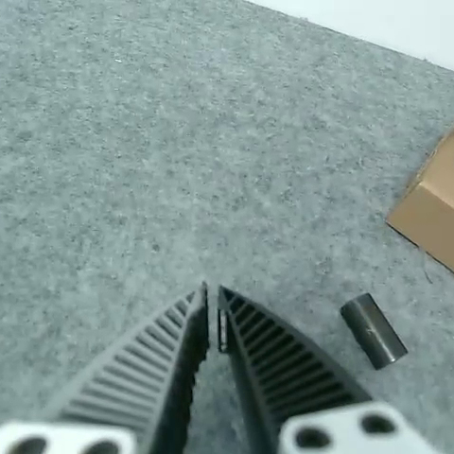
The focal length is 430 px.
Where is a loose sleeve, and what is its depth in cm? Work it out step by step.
Pixel: (372, 329)
Endpoints: (357, 340), (387, 320)
Span in the image = sqrt((387 - 357)^2 + (340 - 320)^2) = 36 px
Actual span ≈ 1.6 cm
Depth = focal length * actual span / span in the image = 430 * 1.6 / 36 = 19.1 cm
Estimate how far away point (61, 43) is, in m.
0.233
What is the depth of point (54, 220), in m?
0.193
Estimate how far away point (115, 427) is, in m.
0.074
